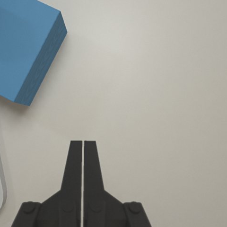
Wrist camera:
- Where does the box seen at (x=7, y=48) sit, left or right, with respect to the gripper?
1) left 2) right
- 1)
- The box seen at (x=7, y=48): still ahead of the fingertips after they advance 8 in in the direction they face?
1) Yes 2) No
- 2)
